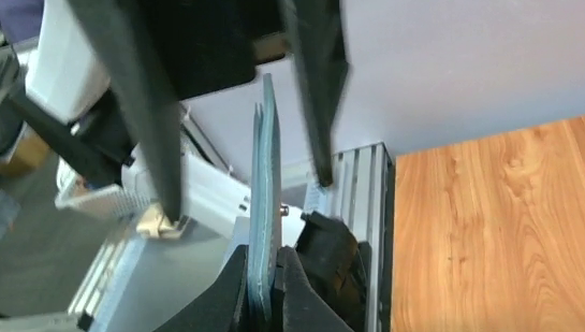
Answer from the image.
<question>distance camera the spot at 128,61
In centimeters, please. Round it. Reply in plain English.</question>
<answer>In camera coordinates, the spot at 128,61 has a depth of 15 cm.</answer>
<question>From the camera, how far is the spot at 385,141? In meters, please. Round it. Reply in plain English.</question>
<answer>The depth of the spot at 385,141 is 0.77 m.</answer>
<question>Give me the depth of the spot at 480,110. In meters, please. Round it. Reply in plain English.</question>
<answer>The spot at 480,110 has a depth from the camera of 0.70 m.</answer>
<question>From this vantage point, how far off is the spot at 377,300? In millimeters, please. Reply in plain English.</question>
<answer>Looking through the camera, the spot at 377,300 is about 566 mm away.</answer>
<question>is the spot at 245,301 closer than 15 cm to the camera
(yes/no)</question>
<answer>Yes</answer>
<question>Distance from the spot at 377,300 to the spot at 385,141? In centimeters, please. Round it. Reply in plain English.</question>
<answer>The distance of the spot at 385,141 from the spot at 377,300 is about 30 cm.</answer>
